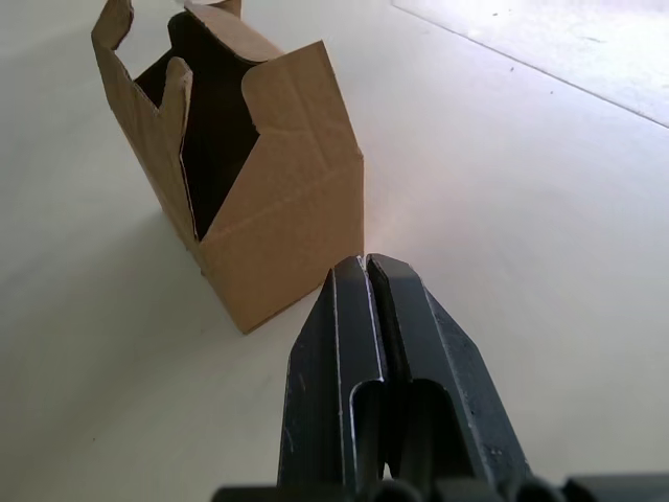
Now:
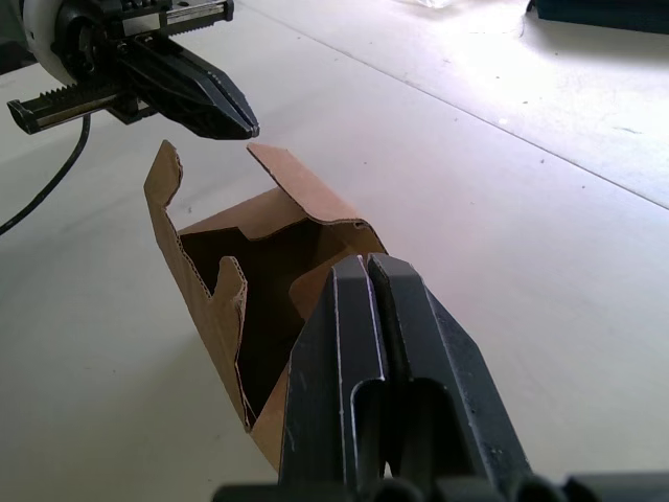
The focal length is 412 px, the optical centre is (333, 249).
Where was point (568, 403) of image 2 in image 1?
[539, 277]
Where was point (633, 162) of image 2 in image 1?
[598, 69]
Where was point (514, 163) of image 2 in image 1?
[485, 72]
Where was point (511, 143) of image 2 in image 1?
[482, 53]
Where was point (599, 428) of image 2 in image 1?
[566, 295]
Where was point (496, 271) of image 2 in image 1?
[470, 169]
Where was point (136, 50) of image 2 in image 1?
out of view
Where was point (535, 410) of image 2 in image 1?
[510, 285]
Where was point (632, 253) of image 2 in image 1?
[596, 149]
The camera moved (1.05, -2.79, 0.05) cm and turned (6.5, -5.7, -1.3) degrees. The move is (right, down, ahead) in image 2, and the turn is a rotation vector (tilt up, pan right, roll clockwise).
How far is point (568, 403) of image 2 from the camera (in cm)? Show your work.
Match in image 1: (539, 277)
Lens distortion: small
Without the rotation = (539, 277) rotated by (-6.5, 5.7, 1.3) degrees = (596, 333)
Shift in y = 333 - 403 = -70 px
Pixels from centre = 333 - 249 = 84 px
Depth = (focal length * move down - pixels from centre * move ahead) / shift = (412 * (-2.79) - 84 * 0.05) / (-70) = (-1149.48 - 4.2) / (-70) = -1153.68 / (-70) = 16.5 cm
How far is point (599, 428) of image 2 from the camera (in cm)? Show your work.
Match in image 1: (566, 295)
Lens distortion: small
Without the rotation = (566, 295) rotated by (-6.5, 5.7, 1.3) degrees = (628, 354)
Shift in y = 354 - 428 = -74 px
Pixels from centre = 354 - 249 = 105 px
Depth = (focal length * move down - pixels from centre * move ahead) / shift = (412 * (-2.79) - 105 * 0.05) / (-74) = (-1149.48 - 5.25) / (-74) = -1154.73 / (-74) = 15.6 cm
